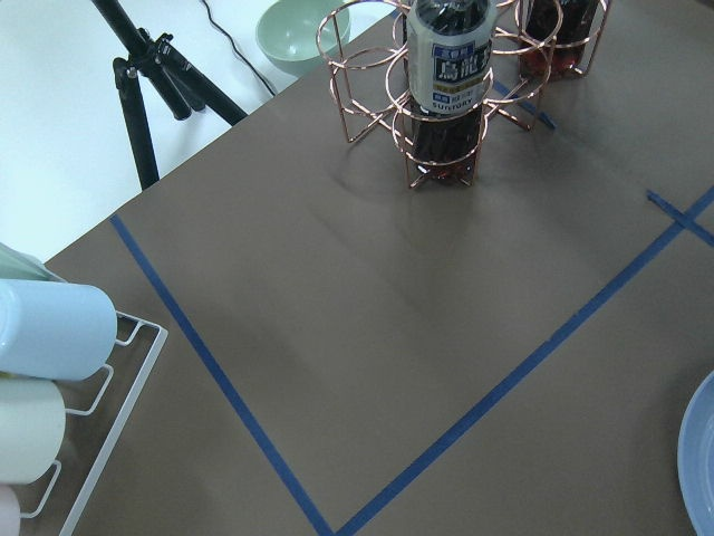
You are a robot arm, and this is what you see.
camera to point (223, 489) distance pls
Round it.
Roughly 0.42 m from the viewpoint.
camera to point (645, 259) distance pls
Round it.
Roughly 0.45 m from the viewpoint.
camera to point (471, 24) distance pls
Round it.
Roughly 0.35 m from the viewpoint.
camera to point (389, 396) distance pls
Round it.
Roughly 0.43 m from the viewpoint.
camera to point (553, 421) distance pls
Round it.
Roughly 0.41 m from the viewpoint.
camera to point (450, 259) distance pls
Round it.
Roughly 0.48 m from the viewpoint.
